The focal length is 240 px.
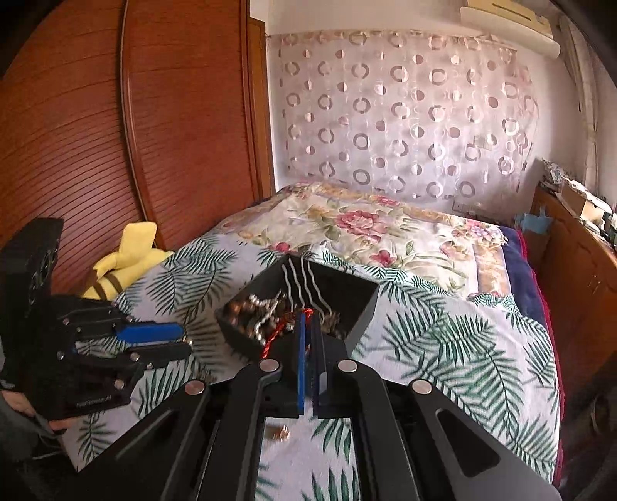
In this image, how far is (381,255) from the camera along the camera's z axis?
0.865m

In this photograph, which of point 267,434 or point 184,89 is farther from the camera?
point 184,89

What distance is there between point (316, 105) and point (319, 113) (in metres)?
0.088

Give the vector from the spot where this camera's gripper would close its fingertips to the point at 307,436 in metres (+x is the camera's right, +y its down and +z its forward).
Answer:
(-0.001, 0.119, 0.038)

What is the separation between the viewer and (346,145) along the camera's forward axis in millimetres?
1866

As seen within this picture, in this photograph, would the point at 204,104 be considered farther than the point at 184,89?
Yes

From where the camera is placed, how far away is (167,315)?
294 millimetres

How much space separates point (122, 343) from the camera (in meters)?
0.245

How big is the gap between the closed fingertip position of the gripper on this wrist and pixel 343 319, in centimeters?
15.1

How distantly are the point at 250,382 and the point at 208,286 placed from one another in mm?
305

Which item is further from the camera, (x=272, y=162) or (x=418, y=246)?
(x=272, y=162)

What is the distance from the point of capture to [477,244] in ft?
2.999

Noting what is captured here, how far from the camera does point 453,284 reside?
70.8cm

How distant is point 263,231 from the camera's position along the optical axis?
38.66 inches

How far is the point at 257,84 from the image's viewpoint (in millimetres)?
1622

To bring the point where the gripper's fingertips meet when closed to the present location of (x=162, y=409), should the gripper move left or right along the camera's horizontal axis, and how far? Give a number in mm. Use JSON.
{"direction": "left", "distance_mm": 48}

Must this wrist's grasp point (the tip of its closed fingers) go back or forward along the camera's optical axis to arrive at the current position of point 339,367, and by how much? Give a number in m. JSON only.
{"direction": "back", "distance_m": 0.049}

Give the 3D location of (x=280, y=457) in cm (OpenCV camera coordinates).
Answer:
(-2.3, 16.9, 15.0)

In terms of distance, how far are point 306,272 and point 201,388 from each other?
22.7 cm

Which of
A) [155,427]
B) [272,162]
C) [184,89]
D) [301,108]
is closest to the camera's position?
[155,427]

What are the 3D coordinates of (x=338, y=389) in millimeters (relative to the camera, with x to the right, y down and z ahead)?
(11, 46, 75)

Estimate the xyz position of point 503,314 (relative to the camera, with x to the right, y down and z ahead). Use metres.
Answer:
(0.283, 0.078, 0.250)

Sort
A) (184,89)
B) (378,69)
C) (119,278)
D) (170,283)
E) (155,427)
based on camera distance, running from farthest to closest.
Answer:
1. (378,69)
2. (184,89)
3. (119,278)
4. (170,283)
5. (155,427)

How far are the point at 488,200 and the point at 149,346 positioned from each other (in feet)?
7.134

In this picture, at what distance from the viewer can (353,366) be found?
0.080 meters

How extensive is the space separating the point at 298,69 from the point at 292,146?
2.569 feet

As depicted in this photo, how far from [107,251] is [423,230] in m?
1.369
